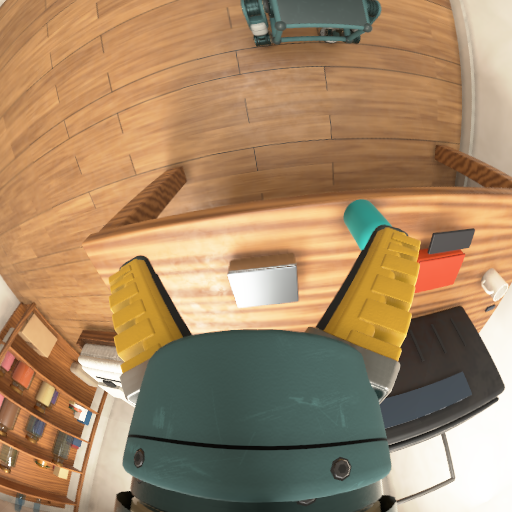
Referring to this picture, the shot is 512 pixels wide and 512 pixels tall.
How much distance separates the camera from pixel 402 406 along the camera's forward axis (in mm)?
475

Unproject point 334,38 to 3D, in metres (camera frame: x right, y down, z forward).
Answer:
(0.277, -0.768, 0.541)

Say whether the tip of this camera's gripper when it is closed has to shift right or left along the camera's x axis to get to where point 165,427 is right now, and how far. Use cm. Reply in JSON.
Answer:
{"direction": "left", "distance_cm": 1.8}

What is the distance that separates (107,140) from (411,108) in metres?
1.713

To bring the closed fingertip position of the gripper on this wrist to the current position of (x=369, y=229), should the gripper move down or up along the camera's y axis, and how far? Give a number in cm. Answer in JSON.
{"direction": "up", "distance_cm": 5.3}

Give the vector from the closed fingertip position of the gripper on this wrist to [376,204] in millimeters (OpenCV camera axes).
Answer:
(272, -121, 359)

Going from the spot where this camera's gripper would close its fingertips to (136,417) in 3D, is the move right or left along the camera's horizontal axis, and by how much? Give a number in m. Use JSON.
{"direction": "left", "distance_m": 0.028}

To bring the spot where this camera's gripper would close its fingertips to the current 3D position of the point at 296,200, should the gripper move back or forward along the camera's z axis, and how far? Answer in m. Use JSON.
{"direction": "forward", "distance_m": 0.391}

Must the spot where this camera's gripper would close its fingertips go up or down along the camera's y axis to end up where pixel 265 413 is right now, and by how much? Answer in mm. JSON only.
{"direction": "down", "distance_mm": 21}

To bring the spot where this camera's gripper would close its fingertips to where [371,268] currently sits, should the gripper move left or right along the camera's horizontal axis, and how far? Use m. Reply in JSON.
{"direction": "right", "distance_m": 0.040}

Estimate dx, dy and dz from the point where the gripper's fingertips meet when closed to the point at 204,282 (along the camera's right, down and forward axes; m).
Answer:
(-0.142, 0.068, 0.509)

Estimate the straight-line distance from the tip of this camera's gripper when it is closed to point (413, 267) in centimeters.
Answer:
7.2

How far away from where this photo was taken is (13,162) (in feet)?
3.348

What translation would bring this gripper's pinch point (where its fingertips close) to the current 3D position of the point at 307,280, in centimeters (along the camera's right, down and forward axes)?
(13.6, 6.1, 49.7)

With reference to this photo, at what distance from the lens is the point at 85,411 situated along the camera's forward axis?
2.432 metres

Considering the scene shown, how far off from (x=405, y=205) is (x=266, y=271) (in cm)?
37.1

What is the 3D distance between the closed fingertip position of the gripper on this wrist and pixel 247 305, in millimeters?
493

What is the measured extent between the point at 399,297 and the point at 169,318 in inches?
3.05

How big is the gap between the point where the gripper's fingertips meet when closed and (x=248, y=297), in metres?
0.470

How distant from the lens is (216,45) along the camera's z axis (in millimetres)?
785
